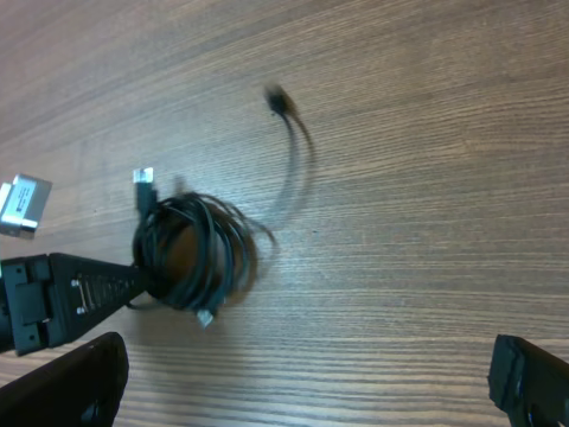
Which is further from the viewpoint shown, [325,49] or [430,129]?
[325,49]

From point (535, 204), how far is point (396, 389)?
153 millimetres

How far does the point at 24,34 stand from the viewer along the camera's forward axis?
55.5 cm

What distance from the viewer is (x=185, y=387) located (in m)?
0.343

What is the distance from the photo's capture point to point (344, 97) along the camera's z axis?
305 millimetres

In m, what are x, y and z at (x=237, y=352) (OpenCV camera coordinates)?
(-0.038, 0.115, 0.322)

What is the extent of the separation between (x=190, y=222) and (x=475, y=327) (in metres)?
0.248

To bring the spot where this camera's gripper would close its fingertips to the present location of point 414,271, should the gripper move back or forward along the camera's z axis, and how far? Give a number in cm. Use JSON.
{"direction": "forward", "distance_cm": 16.7}

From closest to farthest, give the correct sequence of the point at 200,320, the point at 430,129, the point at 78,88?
1. the point at 430,129
2. the point at 200,320
3. the point at 78,88

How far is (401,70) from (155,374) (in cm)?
33.7

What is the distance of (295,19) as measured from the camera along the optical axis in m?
0.339

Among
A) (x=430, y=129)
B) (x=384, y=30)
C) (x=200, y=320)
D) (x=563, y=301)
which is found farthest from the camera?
(x=200, y=320)

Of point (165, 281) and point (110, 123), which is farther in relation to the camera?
point (110, 123)

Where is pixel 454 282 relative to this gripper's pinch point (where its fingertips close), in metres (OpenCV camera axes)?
(0.106, 0.012, 0.153)

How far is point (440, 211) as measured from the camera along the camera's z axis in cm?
25.8

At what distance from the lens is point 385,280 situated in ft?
0.887

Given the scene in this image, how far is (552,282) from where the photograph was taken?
220 millimetres

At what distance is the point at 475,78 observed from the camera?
0.846 ft

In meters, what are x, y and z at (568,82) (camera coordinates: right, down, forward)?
(0.182, -0.084, 0.230)

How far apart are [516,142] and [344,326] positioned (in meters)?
0.174

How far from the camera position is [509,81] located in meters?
0.247

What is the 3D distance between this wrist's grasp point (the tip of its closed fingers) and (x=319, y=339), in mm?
204

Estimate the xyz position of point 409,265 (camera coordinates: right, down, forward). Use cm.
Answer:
(8.8, 3.6, 26.4)

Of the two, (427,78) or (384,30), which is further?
(384,30)

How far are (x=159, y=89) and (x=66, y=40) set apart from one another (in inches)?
7.67

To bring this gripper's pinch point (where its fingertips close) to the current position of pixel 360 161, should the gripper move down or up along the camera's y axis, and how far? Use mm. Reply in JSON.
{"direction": "up", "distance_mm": 74}

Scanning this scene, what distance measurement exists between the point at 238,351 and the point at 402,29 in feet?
0.948
